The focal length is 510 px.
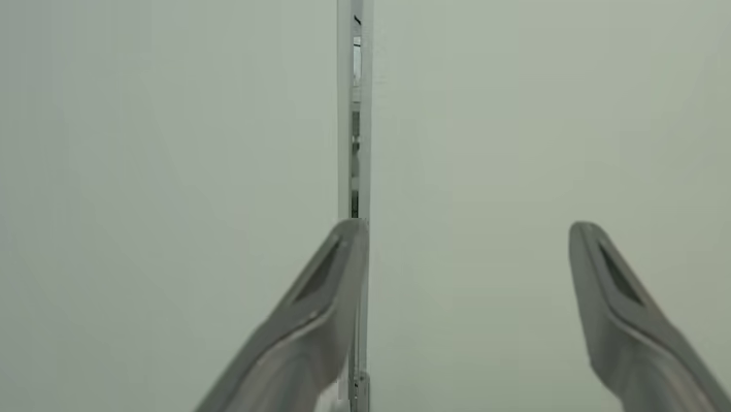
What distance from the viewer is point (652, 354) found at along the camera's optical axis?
0.218 ft

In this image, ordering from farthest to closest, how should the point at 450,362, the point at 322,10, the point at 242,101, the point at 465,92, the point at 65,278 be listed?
the point at 450,362
the point at 465,92
the point at 322,10
the point at 242,101
the point at 65,278

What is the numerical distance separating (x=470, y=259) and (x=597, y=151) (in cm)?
28.3

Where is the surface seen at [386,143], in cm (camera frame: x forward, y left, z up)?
(93.1, -4.0, 11.6)

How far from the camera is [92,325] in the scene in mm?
544

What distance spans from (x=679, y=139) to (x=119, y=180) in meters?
0.690

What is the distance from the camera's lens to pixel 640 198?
68.1cm

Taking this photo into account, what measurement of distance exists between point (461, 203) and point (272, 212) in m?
0.319

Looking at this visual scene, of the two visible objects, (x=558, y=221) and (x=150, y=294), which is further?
(x=558, y=221)

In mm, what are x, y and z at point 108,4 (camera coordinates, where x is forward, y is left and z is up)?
(520, 242, 192)

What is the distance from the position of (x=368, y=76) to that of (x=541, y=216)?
38.7cm

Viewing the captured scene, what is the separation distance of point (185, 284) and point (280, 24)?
0.348 m

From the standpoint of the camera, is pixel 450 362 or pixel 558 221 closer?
pixel 558 221

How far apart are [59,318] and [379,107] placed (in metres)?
0.590

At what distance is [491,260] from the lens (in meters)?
0.835

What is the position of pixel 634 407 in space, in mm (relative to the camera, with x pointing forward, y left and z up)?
(68, -40, -30)

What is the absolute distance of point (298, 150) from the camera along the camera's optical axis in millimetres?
745

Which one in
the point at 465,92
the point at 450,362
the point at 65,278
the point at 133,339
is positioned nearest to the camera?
the point at 65,278

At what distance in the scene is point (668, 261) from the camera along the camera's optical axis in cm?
66.9

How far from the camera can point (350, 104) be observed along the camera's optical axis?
0.827 m

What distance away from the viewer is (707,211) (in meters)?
0.629

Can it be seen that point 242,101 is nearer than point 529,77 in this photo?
Yes

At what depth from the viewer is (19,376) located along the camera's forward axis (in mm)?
496
